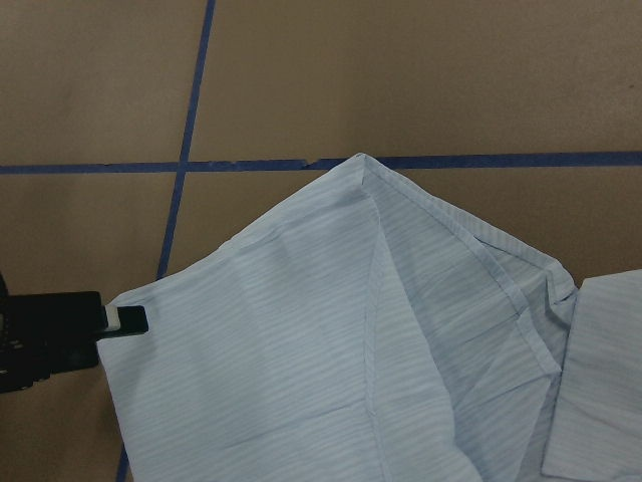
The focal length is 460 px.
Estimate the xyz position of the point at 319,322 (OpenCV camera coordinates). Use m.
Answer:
(-0.002, 0.063, 0.350)

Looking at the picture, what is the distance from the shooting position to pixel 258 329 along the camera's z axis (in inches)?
14.40

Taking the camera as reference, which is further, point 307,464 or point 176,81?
point 176,81

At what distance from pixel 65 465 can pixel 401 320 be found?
318 mm

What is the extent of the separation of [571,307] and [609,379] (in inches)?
1.81

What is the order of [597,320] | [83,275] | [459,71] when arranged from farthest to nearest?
[83,275]
[459,71]
[597,320]

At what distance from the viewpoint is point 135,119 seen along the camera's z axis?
46.8 cm

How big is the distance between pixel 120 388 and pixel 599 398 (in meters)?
0.360

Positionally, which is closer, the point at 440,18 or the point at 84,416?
the point at 440,18

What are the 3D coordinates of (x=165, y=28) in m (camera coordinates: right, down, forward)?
(-0.165, -0.221, 0.486)

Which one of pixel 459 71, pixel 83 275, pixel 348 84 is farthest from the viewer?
pixel 83 275

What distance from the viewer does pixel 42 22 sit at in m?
0.567

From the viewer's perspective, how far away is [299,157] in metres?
0.390

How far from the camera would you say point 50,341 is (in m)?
0.301

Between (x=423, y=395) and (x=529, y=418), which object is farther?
(x=423, y=395)

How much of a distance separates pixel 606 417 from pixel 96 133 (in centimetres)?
50.4

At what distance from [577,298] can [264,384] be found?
0.226m

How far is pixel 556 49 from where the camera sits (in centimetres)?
33.6

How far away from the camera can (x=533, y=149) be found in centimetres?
32.6

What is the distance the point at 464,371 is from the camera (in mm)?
307

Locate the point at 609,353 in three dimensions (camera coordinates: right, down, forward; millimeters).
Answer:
(174, 69, 281)

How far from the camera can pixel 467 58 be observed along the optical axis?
357 mm

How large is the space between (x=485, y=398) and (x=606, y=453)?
0.235 ft
